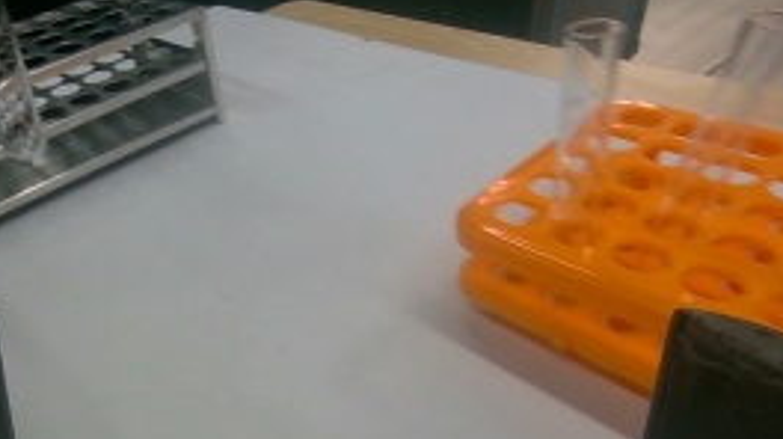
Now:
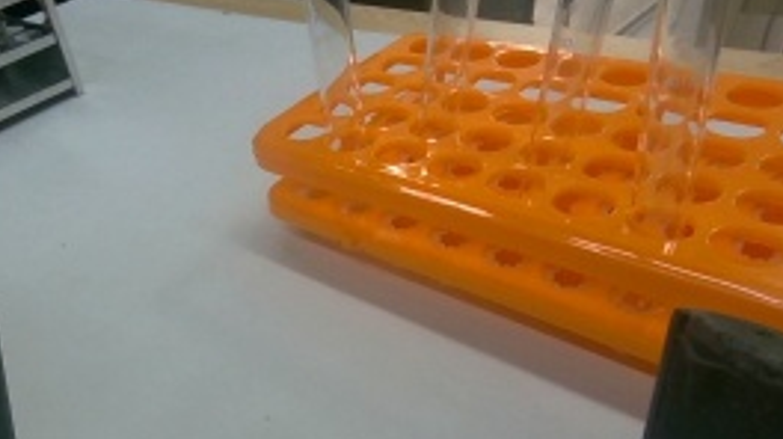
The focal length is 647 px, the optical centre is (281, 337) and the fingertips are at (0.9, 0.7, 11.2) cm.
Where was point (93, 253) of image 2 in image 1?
[256, 312]
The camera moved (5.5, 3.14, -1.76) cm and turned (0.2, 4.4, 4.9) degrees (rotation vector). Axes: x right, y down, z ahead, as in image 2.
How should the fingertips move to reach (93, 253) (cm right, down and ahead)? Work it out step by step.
Same point in image 1: (256, 312)
Lens distortion: small
With the camera's turn undone = (256, 312) rotated by (-0.2, -4.4, -4.9) degrees = (204, 318)
Parallax in x = 204 - 93 = 111 px
Pixels from centre = 204 - 281 = -77 px
Depth = (focal length × move right - pixels from centre × move ahead) / parallax = (647 × 5.5 - (-77) × (-1.76)) / 111 = (3558.5 - 135.52) / 111 = 3422.98 / 111 = 30.8 cm
Right of the camera = (x - centre x) × depth / focal length = (93 - 281) × 30.8 / 647 = -8.9 cm
Down from the camera = (y - centre y) × depth / focal length = (253 - 337) × 30.8 / 647 = -4.0 cm
Offset = (right, down, depth) - fingertips = (-8.9, -4.0, 30.8) - (0.9, 0.7, 11.2) = (-9.8, -4.7, 19.6) cm
Is that point where the fingertips would close? no
